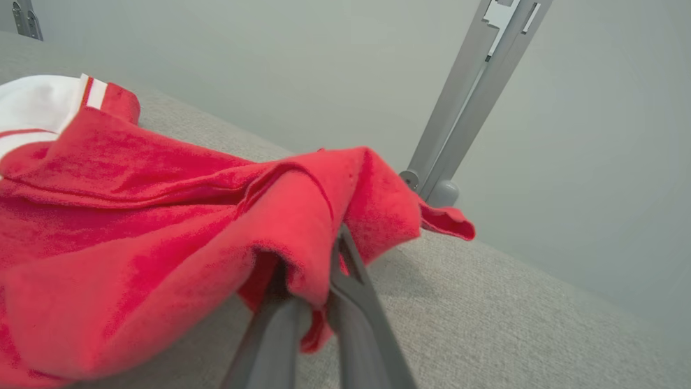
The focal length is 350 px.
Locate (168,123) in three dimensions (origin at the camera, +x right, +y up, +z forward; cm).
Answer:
(-15.0, 6.0, 27.8)

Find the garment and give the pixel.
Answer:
[68,255]

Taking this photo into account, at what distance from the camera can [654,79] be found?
38.7 cm

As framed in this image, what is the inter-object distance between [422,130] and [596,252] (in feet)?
0.958

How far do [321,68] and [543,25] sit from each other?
277 mm

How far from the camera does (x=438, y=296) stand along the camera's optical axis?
0.206 meters

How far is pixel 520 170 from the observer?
49.5 cm

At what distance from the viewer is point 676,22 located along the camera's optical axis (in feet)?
1.182

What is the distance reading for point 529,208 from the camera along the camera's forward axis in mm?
516

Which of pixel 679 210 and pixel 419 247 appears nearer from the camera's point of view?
pixel 419 247

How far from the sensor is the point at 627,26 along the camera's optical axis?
14.75 inches

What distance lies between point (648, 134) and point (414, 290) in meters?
0.382

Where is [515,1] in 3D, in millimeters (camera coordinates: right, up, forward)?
(183, 208, 396)

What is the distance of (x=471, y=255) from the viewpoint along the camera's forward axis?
0.835 ft

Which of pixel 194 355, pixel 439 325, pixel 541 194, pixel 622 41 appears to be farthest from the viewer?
pixel 541 194

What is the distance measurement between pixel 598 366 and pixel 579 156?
0.322 meters

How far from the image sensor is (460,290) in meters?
0.217

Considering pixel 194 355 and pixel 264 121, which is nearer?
pixel 194 355
